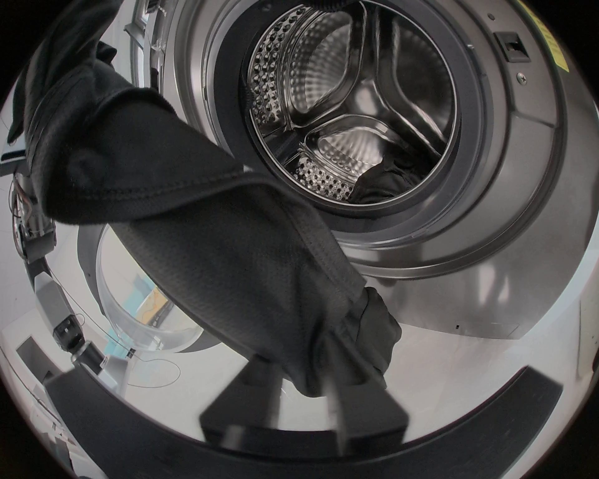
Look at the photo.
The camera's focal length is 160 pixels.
Query: Let me check the distance from the shiny perforated steel drum located at (337,106) to the spot at (317,129).
Options: 1.5 cm | 2.9 cm | 5.4 cm | 10.2 cm
Result: 10.2 cm
Query: Let me check the distance from the spot at (276,91) to the spot at (425,139).
Options: 39.4 cm | 78.3 cm
Result: 39.4 cm
Query: Let me check the distance from the spot at (364,259) to the spot at (417,247).
Options: 4.1 cm | 6.2 cm | 9.2 cm
Result: 9.2 cm
Query: Let me check the distance from the spot at (424,258) to the spot at (351,251).
Options: 10.8 cm | 48.6 cm | 22.9 cm
Result: 10.8 cm
Query: Is the shiny perforated steel drum located at (337,106) more than 60 cm from where the picture was taken?
Options: No | Yes
Result: No
